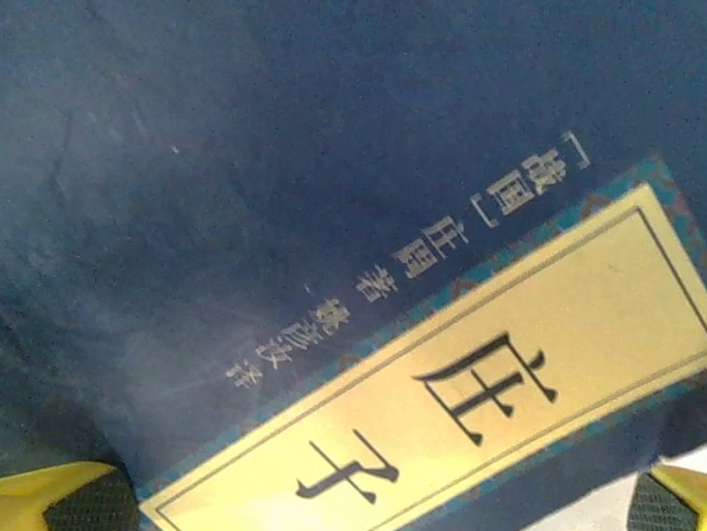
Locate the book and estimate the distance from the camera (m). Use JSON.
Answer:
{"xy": [284, 228], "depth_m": 0.076}

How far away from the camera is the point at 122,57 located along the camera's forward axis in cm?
6.7

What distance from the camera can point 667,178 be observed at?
0.239 ft

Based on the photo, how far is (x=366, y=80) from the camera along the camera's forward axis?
68 mm

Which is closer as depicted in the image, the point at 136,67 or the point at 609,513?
the point at 136,67

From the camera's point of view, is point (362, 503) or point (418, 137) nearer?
point (418, 137)

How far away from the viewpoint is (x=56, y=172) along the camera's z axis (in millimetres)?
73

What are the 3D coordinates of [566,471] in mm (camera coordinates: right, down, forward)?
(37, 36, 93)

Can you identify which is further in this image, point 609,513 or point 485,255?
point 609,513

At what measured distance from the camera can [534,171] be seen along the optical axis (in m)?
0.073

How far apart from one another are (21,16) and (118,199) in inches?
0.90

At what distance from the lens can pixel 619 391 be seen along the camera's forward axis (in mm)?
86

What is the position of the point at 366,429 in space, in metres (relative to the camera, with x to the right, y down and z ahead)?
(0.002, 0.027, 0.089)

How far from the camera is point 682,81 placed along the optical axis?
68 mm

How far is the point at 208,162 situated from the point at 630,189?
5.6 centimetres

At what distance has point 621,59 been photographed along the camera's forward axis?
0.220 feet

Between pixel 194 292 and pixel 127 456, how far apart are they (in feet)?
0.111
